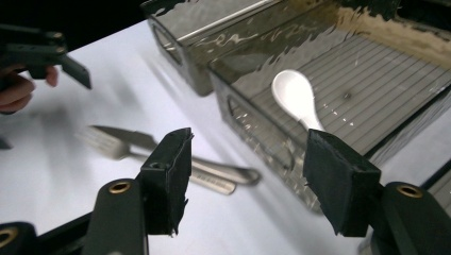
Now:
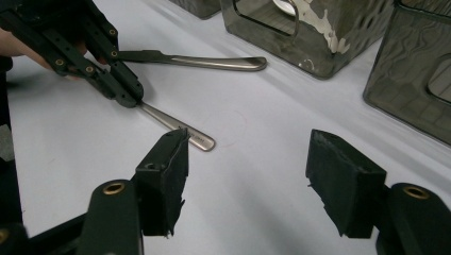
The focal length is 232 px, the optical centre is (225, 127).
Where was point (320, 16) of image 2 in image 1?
hidden
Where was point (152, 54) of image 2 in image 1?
[144, 140]
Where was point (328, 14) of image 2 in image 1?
hidden
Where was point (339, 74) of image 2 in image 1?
hidden
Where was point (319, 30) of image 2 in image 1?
hidden
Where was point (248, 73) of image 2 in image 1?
[238, 187]
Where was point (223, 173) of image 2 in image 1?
out of view
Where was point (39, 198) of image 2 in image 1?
out of view
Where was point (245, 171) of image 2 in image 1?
out of view
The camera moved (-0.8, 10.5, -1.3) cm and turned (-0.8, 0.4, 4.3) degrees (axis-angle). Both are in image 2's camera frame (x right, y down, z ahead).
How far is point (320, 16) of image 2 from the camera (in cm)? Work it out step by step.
Match in image 1: hidden, so can't triangulate
Depth by eye: about 16.9 cm
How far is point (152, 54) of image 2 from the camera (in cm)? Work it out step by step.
Match in image 1: (144, 140)
Lens distortion: small
Corrected for the turn = (144, 140) rotated by (0.8, -0.4, -4.3) degrees = (143, 143)
Parallax in y = 143 - 54 = 89 px
Pixels from centre = 143 - 127 = 16 px
Depth = (focal length * move down - pixels from centre * move ahead) / parallax = (232 * 10.5 - 16 * (-1.3)) / 89 = (2436 - (-20.8)) / 89 = 2456.8 / 89 = 27.6 cm
